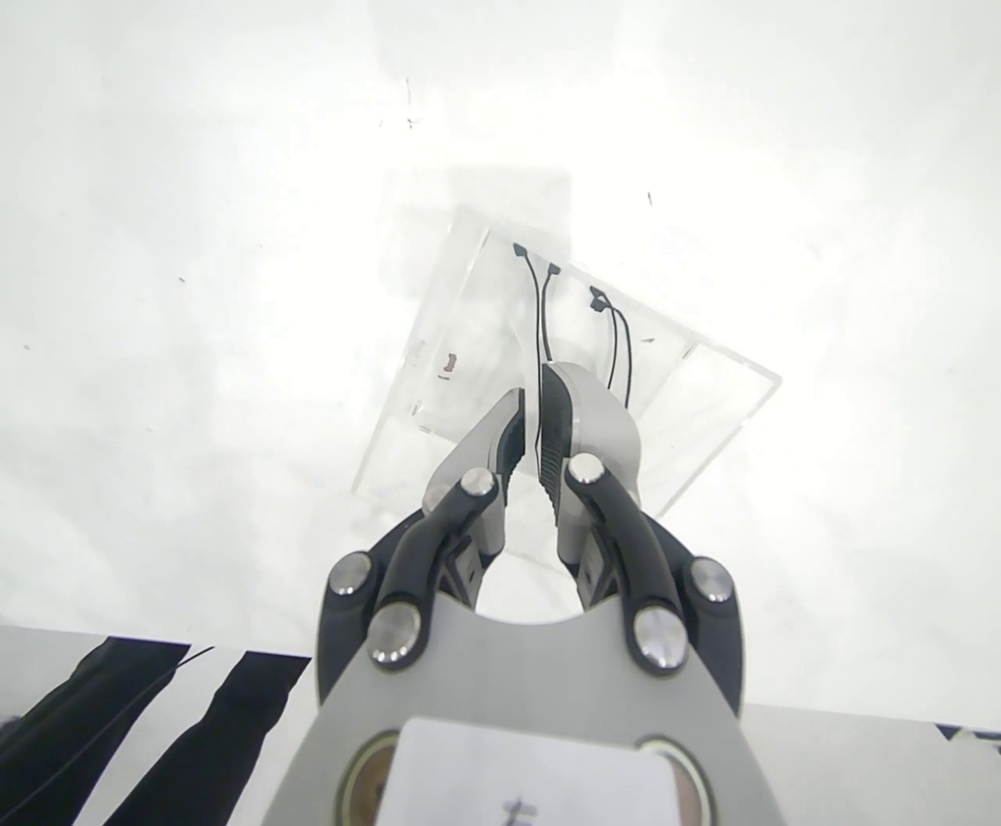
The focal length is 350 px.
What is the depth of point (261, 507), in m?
0.169
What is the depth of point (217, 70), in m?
0.101
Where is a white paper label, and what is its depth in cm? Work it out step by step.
Position in the image: (532, 782)
Opposite edges: (389, 772), (675, 772)
Size in the image = 675 - 389 = 286 px
Physical size ≈ 3.6 cm
Depth = focal length · physical size / size in the image = 350 · 3.6 / 286 = 4.4 cm
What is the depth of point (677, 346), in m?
0.131
